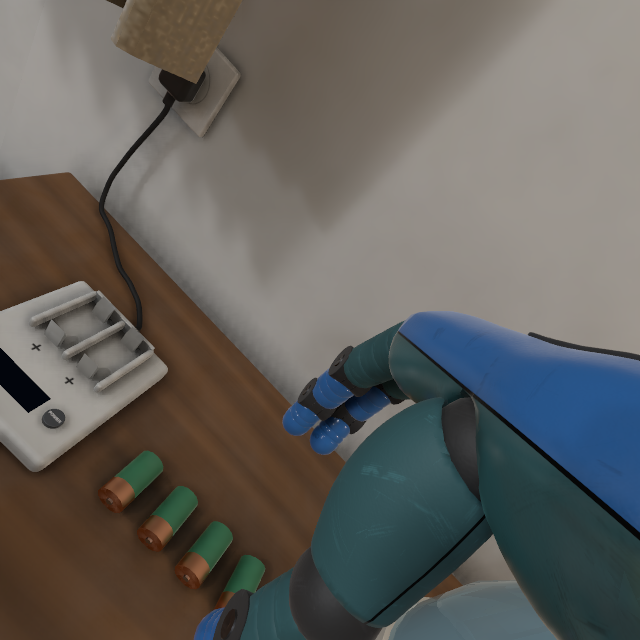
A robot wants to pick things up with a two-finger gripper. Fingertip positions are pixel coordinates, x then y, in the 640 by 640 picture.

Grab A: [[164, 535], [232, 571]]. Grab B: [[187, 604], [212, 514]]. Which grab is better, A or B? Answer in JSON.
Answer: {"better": "B", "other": "blocked"}

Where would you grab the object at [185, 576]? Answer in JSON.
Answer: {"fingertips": [[181, 535], [218, 575]]}

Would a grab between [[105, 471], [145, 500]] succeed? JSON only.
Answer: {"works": true}

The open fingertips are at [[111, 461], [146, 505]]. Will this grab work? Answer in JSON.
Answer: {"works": true}

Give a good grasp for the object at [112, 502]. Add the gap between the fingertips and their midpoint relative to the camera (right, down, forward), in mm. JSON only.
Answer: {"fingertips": [[109, 463], [147, 503]], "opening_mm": 47, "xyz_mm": [-166, 142, 363]}

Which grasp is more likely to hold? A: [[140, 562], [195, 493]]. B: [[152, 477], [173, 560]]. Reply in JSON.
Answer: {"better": "A", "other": "blocked"}

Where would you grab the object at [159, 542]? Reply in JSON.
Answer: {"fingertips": [[146, 499], [183, 539]]}

